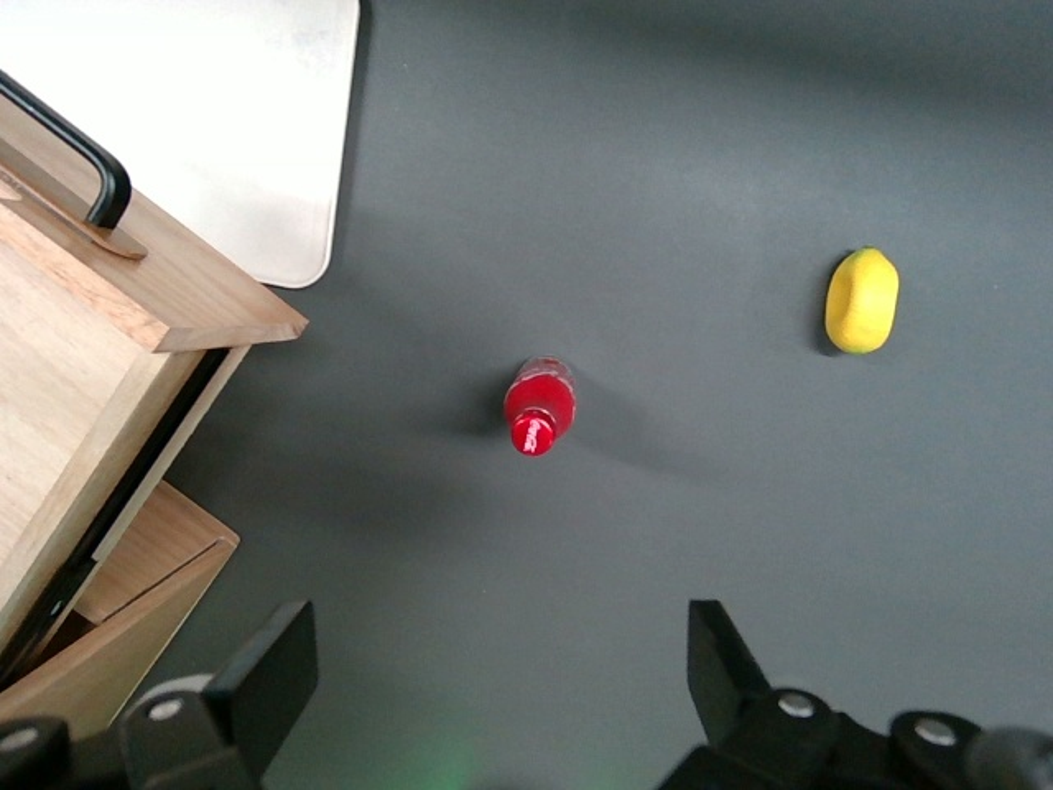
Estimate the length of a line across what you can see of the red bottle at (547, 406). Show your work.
Real size ≈ 5.1 cm
Edge pixels: (505, 406), (575, 406)
Size in the image = 575 − 505 = 70 px
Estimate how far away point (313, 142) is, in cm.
55.0
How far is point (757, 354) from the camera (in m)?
0.563
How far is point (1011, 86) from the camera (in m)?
0.509
